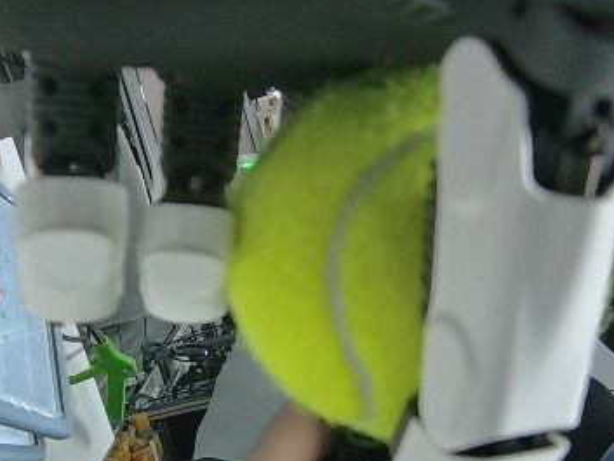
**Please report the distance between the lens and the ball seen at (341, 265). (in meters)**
Approximately 0.115 m.

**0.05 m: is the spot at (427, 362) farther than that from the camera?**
Yes

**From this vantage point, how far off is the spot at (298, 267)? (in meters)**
The spot at (298, 267) sits about 0.120 m away.

